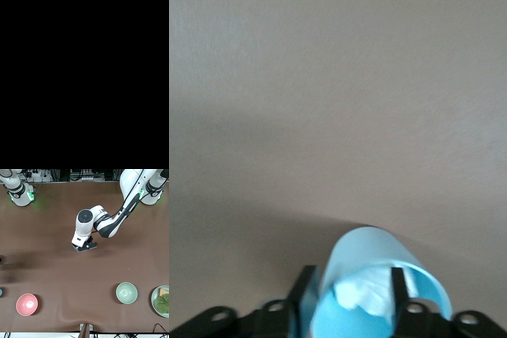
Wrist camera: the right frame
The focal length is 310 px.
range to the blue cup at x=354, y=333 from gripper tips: 4 cm
